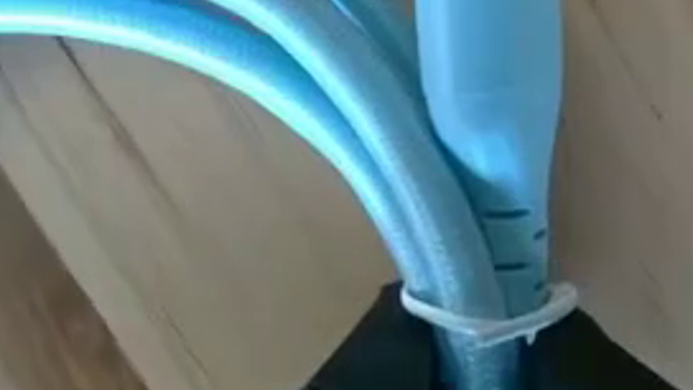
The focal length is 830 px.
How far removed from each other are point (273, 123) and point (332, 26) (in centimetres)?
1.6

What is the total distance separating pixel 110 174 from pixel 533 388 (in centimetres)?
5.2

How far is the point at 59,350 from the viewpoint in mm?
99

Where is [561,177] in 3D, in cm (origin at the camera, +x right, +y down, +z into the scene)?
(2.3, -0.2, 8.6)

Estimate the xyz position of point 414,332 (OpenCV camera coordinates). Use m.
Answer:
(0.007, 0.014, 0.086)

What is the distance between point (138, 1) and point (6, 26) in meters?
0.01

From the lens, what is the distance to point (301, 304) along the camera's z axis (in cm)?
9.3

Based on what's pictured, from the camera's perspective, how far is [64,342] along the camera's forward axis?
0.325 feet

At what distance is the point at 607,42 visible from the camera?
3.21 inches

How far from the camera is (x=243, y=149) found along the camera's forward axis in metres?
0.10

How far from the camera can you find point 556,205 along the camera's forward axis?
0.09 metres

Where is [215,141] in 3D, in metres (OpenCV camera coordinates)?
(-0.015, -0.006, 0.095)

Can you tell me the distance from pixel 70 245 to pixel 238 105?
0.99 inches

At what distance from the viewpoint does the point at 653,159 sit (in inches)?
3.22

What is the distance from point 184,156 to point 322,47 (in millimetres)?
21

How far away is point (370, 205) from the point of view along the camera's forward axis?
3.37 inches

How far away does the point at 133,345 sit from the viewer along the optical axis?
9.7 cm

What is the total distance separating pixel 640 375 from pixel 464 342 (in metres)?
0.02
